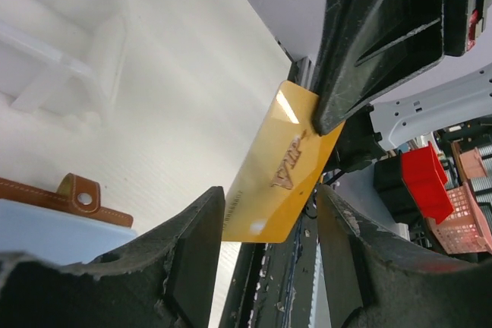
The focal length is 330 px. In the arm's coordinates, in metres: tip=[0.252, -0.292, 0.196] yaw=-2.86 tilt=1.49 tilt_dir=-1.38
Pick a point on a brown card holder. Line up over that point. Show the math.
Brown card holder: pixel (74, 200)
Going straight down, the gripper lands at: (246, 197)
Gap right in the image ≈ -0.034 m
Gap up in the image ≈ 0.026 m
Image right, in the arm's axes = (cos(yaw), sin(yaw)) = (cos(-2.86), sin(-2.86)) = (-0.961, -0.278)
Image up, in the arm's axes = (-sin(yaw), cos(yaw)) = (0.278, -0.961)
Move = gap right × image right + gap up × image up = -0.034 × (-0.961, -0.278) + 0.026 × (0.278, -0.961) = (0.040, -0.016) m
Target = tip + move = (0.252, -0.292) + (0.040, -0.016) = (0.292, -0.308) m
Distance to move = √(0.040² + (-0.016)²) = 0.043 m
Already lined up (within 0.02 m)? 0.043 ≥ 0.02, so no
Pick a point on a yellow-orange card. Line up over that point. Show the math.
Yellow-orange card: pixel (278, 176)
Going straight down, the gripper lands at: (246, 197)
Gap right in the image ≈ 0.012 m
Gap up in the image ≈ 0.013 m
Image right, in the arm's axes = (cos(yaw), sin(yaw)) = (cos(-2.86), sin(-2.86)) = (-0.961, -0.278)
Image up, in the arm's axes = (-sin(yaw), cos(yaw)) = (0.278, -0.961)
Move = gap right × image right + gap up × image up = 0.012 × (-0.961, -0.278) + 0.013 × (0.278, -0.961) = (-0.008, -0.016) m
Target = tip + move = (0.252, -0.292) + (-0.008, -0.016) = (0.244, -0.308) m
Distance to move = √((-0.008)² + (-0.016)²) = 0.018 m
Already lined up (within 0.02 m)? 0.018 < 0.02, so yes
